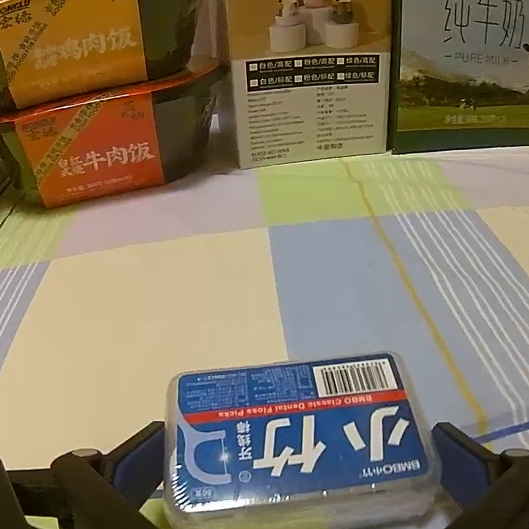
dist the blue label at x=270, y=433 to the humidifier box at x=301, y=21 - 30 centimeters
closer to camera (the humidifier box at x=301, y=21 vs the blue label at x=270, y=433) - the blue label
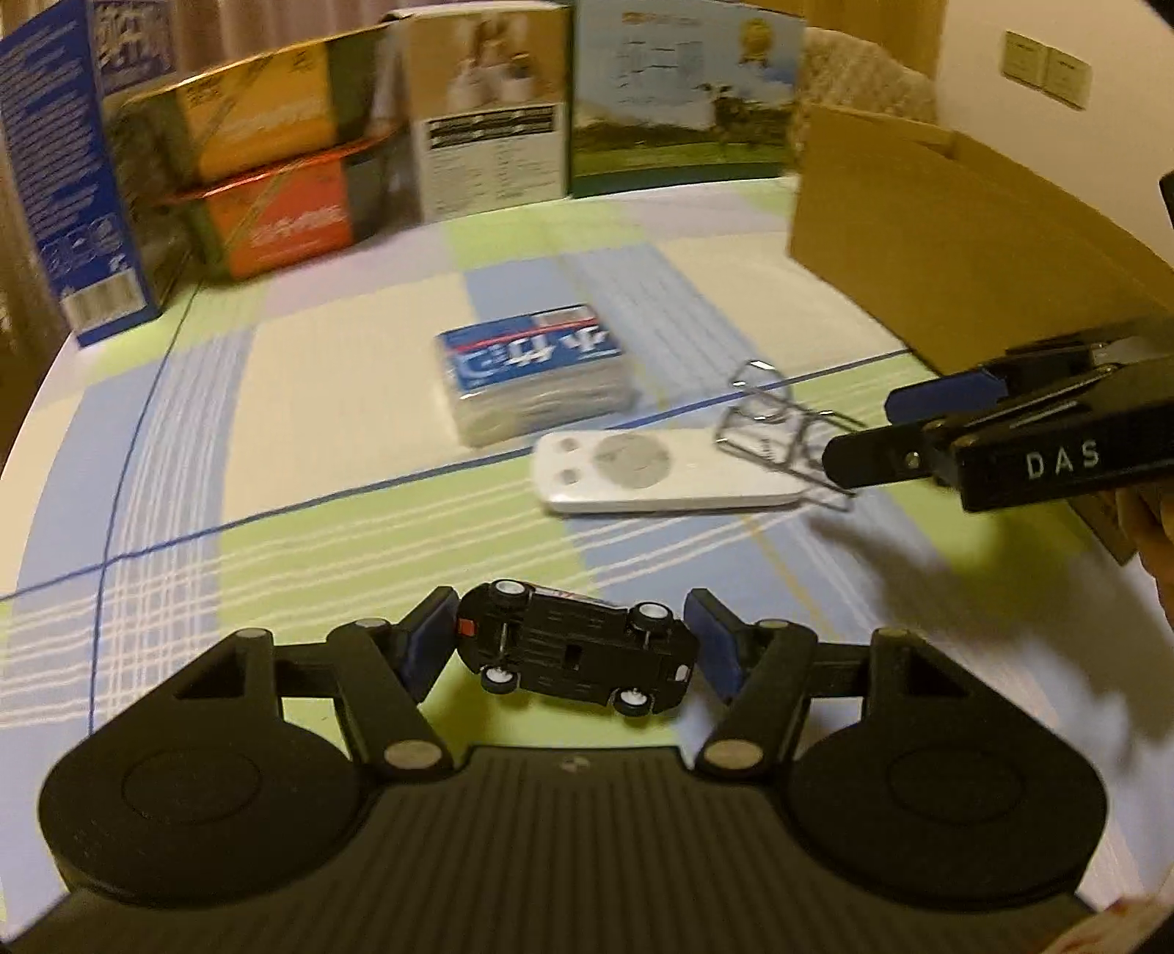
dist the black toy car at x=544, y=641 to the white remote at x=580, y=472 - 9 centimeters
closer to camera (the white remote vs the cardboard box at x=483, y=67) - the white remote
